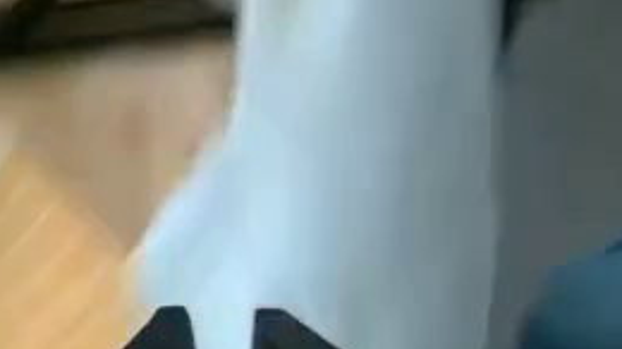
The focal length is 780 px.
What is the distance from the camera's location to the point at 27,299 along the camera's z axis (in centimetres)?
49.8

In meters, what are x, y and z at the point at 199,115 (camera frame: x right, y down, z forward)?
(-0.091, -0.047, 0.627)

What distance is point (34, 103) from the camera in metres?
0.627

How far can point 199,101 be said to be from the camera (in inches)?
25.10

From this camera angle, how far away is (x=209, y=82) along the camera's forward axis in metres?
0.653

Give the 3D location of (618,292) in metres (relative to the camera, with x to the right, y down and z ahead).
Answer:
(0.288, 0.115, 0.812)

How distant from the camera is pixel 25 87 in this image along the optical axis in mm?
640

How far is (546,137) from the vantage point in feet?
5.724

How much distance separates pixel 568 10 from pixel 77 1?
61.80 inches

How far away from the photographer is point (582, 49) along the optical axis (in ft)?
6.325

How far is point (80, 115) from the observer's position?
2.037 ft
